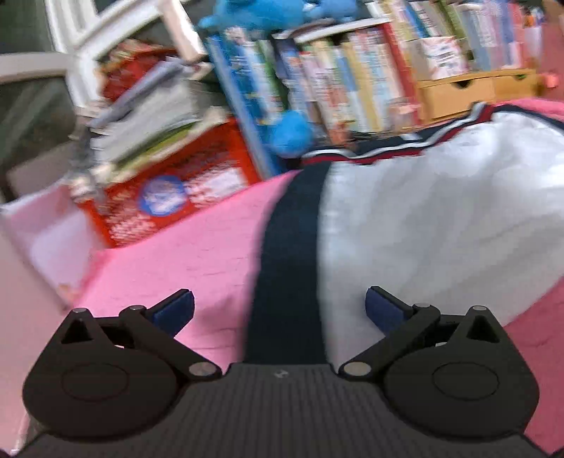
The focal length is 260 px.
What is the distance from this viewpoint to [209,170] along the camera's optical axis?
1.428 feet

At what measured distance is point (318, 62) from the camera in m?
0.415

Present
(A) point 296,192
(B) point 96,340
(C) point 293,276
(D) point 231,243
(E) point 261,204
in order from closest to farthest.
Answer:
1. (B) point 96,340
2. (C) point 293,276
3. (A) point 296,192
4. (D) point 231,243
5. (E) point 261,204

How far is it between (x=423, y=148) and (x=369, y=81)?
0.266m

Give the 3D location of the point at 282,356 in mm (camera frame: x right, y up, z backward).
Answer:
(1, -68, -130)

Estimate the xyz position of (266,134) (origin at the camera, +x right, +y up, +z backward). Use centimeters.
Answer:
(-2.5, 16.1, -43.2)

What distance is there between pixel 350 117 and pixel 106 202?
0.507 metres

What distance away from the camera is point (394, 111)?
447 millimetres

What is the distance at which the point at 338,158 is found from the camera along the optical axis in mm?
296

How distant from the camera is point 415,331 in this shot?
7.4cm

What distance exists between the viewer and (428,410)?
0.130 feet

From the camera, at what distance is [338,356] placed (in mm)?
120

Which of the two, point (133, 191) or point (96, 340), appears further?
point (133, 191)

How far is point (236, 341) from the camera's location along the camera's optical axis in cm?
18.0

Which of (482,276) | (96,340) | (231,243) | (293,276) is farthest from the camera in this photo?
(231,243)

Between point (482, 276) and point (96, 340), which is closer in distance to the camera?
point (96, 340)

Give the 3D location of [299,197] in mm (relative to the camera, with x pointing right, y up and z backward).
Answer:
(17, 29, -238)

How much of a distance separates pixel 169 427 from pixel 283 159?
441 millimetres

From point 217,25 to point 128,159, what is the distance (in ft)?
1.011

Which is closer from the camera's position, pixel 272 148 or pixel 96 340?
pixel 96 340

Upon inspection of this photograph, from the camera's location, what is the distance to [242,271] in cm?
25.4

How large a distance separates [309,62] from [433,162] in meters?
0.320

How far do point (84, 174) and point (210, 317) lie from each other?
403mm
